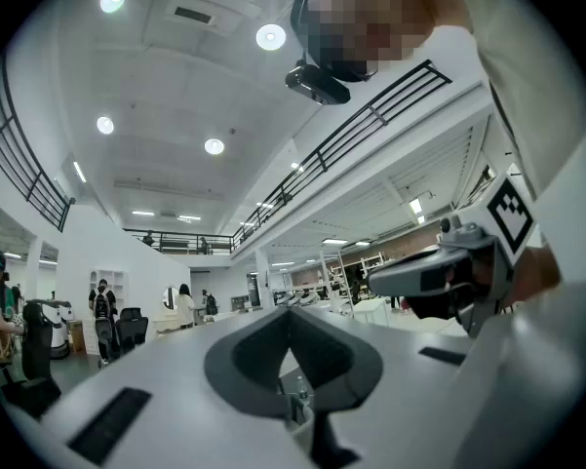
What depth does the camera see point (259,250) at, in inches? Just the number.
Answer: 162.2
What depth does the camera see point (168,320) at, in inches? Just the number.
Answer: 99.4
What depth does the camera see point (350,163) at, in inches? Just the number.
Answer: 82.1
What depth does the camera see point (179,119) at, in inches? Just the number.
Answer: 120.8
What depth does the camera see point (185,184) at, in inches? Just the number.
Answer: 216.5
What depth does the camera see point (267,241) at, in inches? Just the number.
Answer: 148.1
